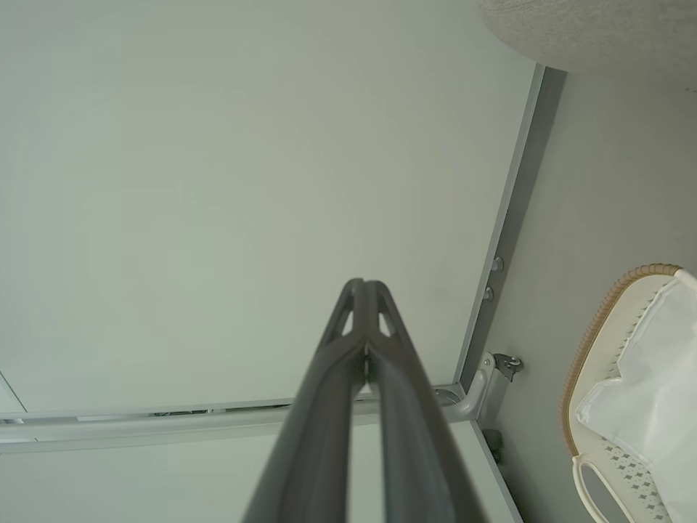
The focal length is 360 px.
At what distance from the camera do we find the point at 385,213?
73.5cm

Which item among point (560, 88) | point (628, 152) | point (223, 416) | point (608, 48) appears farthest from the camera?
point (223, 416)

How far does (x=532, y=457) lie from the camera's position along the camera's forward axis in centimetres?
74.9

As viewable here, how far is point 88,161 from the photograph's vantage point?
613 mm

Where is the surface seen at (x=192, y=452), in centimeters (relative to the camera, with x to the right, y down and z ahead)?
(-35.9, 43.9, 77.5)

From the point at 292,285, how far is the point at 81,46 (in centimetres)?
52.2

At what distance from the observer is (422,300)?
834mm

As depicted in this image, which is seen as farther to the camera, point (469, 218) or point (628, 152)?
point (469, 218)

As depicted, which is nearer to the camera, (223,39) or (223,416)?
(223,39)

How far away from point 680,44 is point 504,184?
0.558m

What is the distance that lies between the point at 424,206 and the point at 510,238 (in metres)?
0.230

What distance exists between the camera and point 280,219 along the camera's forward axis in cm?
70.8

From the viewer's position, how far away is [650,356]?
40.5cm

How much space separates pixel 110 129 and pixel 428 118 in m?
0.548

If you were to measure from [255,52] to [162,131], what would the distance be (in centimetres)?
20.3

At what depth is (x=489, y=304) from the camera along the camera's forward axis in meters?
0.881

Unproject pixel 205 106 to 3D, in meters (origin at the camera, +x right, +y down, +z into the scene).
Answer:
(-0.239, -0.259, 0.609)

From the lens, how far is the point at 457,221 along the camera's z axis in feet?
2.490

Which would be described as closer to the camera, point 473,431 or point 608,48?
point 608,48

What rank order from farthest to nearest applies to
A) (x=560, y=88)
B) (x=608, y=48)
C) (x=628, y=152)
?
(x=560, y=88) > (x=628, y=152) > (x=608, y=48)

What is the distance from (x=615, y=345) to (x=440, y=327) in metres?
0.480

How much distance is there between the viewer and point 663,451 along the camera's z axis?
1.341 feet

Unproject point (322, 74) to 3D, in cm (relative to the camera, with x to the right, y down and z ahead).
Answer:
(-4.3, -31.8, 62.4)
